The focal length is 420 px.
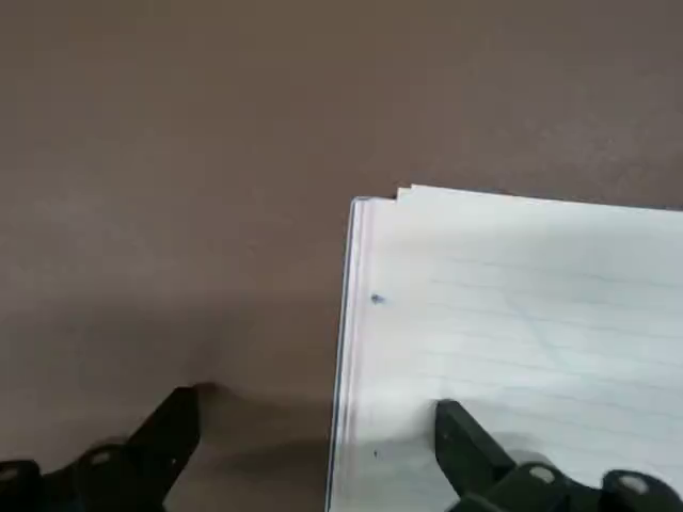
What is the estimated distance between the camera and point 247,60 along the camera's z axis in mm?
150

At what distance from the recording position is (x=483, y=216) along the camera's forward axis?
0.137m

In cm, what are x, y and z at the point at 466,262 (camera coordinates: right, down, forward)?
(4.1, 0.0, 13.8)

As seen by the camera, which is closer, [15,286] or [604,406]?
[604,406]

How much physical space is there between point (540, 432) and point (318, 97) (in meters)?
0.138

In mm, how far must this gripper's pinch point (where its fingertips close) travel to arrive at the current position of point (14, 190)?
141

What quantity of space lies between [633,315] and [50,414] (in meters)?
0.211

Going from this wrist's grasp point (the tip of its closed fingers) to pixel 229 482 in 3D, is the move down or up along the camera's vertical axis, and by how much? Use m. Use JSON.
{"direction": "down", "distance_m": 0.030}

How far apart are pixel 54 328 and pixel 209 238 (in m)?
0.070

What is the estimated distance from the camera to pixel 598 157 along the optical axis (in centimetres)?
14.0

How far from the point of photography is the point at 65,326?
0.511 ft

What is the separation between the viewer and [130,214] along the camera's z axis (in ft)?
0.505

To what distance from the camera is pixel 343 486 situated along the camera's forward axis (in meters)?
0.143

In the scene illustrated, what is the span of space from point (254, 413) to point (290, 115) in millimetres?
109

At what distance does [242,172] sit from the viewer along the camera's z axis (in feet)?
0.493

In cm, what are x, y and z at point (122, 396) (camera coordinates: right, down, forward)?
(-8.3, 5.0, 15.4)

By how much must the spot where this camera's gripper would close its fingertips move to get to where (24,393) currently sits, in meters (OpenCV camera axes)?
(-0.114, 0.000, 0.001)

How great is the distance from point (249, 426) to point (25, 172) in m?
0.129

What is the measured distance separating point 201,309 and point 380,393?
7.1 cm

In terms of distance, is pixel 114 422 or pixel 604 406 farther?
pixel 114 422

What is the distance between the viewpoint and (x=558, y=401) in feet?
0.443

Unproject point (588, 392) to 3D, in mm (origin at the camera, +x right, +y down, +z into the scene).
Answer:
(80, 43, 134)

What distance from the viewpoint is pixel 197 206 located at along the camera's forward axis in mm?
152

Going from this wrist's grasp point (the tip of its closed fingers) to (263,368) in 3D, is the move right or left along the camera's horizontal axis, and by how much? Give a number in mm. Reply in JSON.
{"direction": "left", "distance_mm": 21}

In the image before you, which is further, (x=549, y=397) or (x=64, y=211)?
(x=64, y=211)
